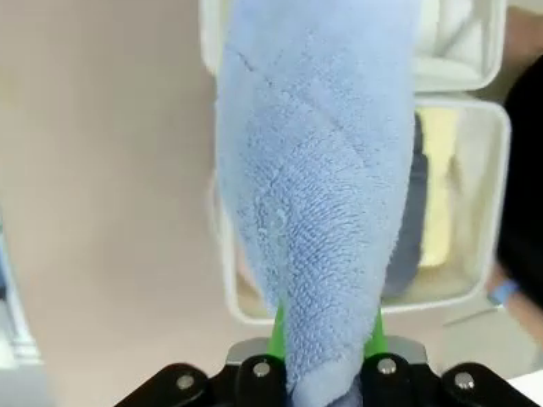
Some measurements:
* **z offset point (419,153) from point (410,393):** 0.336 m
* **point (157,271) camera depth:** 0.610 m
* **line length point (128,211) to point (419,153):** 0.340 m
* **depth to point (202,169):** 0.568 m
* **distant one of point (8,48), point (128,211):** Point (128,211)
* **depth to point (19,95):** 0.509 m
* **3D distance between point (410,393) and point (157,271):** 0.546 m
